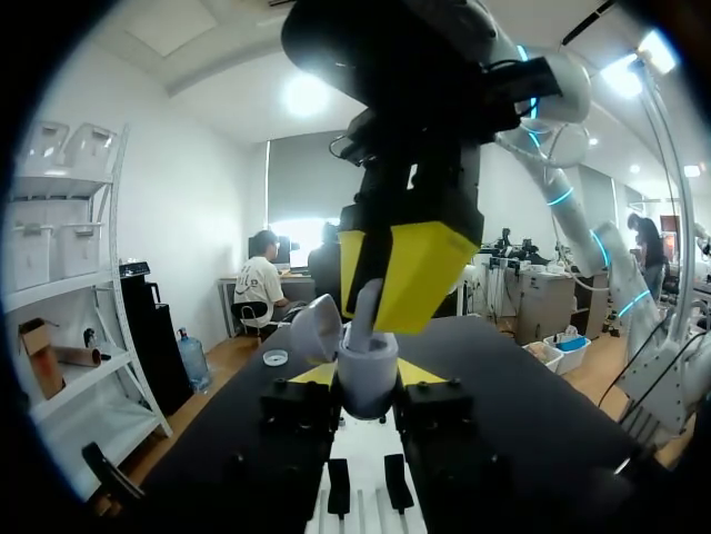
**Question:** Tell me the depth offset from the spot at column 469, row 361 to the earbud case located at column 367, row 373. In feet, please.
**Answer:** Approximately -1.2 ft

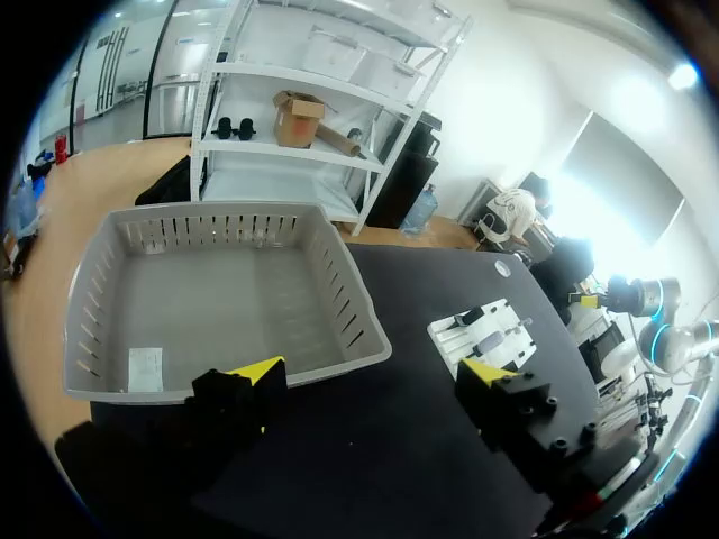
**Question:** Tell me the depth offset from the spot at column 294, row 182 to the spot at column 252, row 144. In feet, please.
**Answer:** Approximately -2.2 ft

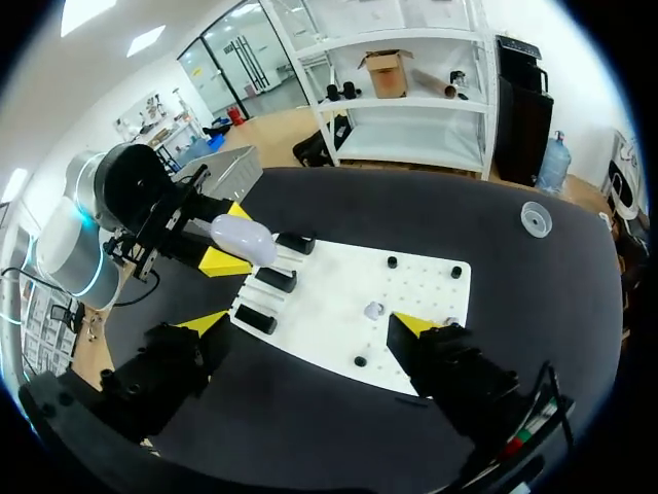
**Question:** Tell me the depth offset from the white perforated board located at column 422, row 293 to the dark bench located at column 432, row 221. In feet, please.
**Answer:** Approximately 0.2 ft

